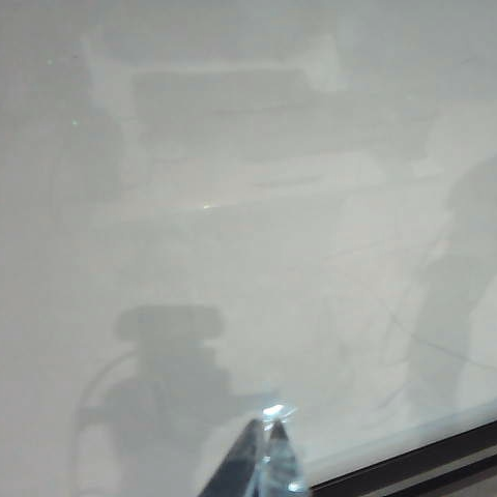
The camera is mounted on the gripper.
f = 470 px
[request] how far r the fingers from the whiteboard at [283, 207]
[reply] 32.2 centimeters
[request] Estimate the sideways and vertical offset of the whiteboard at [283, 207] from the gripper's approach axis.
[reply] left by 1.9 centimeters; down by 8.6 centimeters
